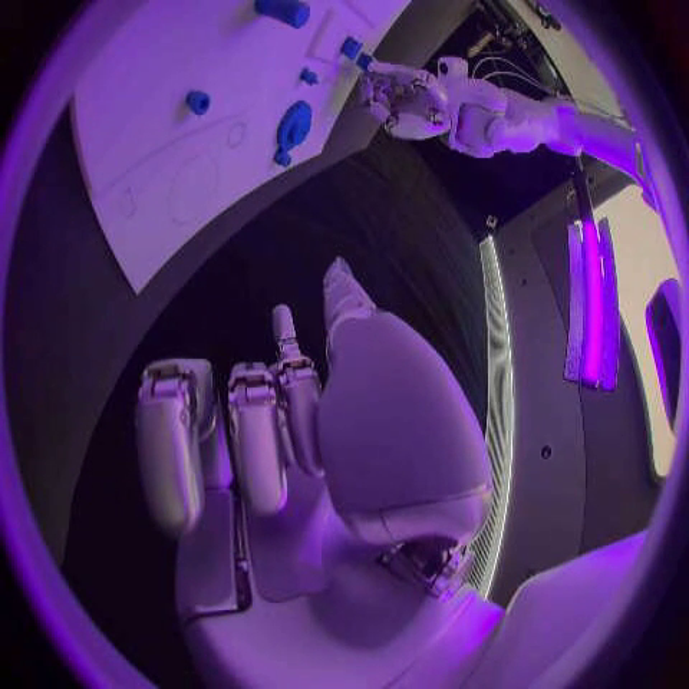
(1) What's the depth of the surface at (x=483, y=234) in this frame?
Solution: Roughly 204 cm.
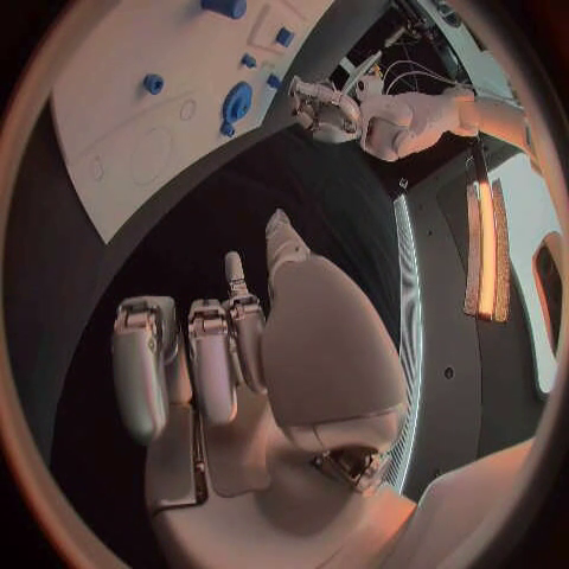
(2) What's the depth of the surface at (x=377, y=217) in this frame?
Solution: Roughly 148 cm.
